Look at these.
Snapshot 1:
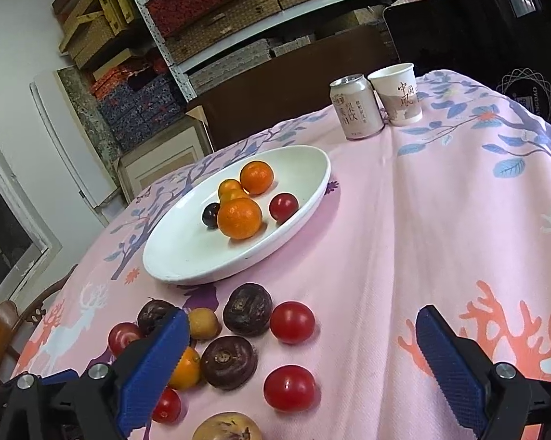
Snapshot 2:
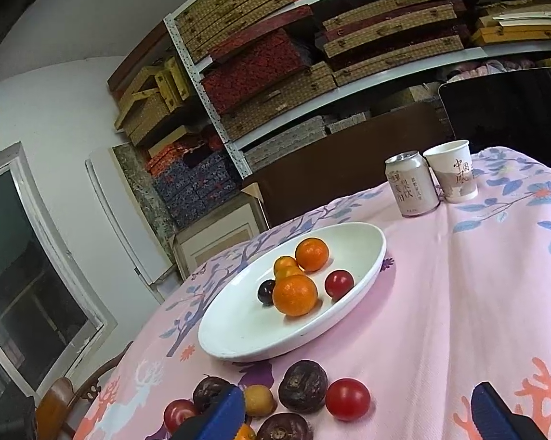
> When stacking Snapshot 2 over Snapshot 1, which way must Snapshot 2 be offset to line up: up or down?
Up.
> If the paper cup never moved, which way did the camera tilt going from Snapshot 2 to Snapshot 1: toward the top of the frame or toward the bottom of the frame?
Toward the bottom of the frame.
